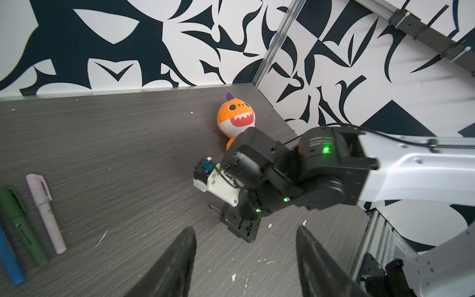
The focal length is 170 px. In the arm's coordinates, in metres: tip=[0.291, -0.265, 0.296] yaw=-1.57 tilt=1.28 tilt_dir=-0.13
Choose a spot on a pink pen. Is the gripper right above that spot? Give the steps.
Pink pen: at (50, 225)
Where the gripper would land: (175, 292)
Offset right in the image ~ -0.206 m
Offset up in the image ~ 0.069 m
Image right, in the arm's axes = (cos(yaw), sin(yaw)) = (cos(-1.57), sin(-1.57)) = (0.001, -1.000)
Image up, in the arm's axes = (-sin(yaw), cos(yaw)) = (1.000, 0.001)
Move = offset right * image right + offset up * image up = -0.206 * (0.001, -1.000) + 0.069 * (1.000, 0.001) = (0.069, 0.206) m
New position = tip + move = (0.291, -0.265) + (0.069, 0.206) = (0.360, -0.059) m
Length of the move = sqrt(0.069**2 + 0.206**2) = 0.217 m
Lined up (within 0.02 m)? 0.217 >= 0.02, so no
